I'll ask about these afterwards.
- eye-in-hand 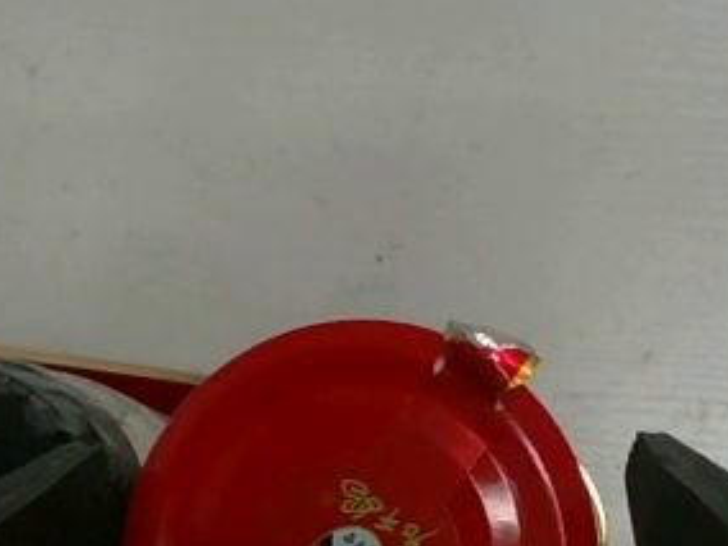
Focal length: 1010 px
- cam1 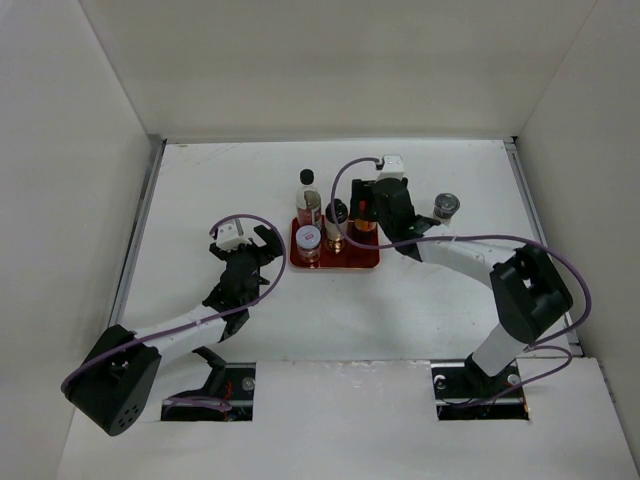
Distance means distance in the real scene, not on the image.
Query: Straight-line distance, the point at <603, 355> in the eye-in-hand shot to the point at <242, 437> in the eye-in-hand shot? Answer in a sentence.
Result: I'd say 0.157 metres.
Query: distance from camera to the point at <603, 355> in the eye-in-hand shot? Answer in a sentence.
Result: The point at <603, 355> in the eye-in-hand shot sits about 0.273 metres away.
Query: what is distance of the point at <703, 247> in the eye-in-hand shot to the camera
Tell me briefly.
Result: Maybe 0.278 metres.
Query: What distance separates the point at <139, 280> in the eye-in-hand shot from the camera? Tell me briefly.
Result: Estimated at 0.305 metres.
